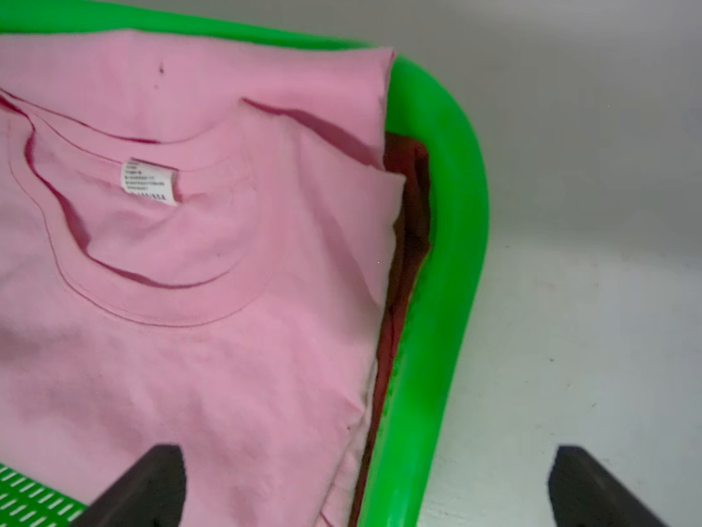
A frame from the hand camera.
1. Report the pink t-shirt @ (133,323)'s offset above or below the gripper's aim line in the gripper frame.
For the arm to point straight at the pink t-shirt @ (133,323), its up/down shift in the gripper frame is 0.05 m down.
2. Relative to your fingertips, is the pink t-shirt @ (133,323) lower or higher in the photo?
In the photo, the pink t-shirt @ (133,323) appears higher than the fingertips.
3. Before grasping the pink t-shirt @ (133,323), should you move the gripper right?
No
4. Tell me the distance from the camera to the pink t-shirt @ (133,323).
The camera is 0.21 m from the pink t-shirt @ (133,323).
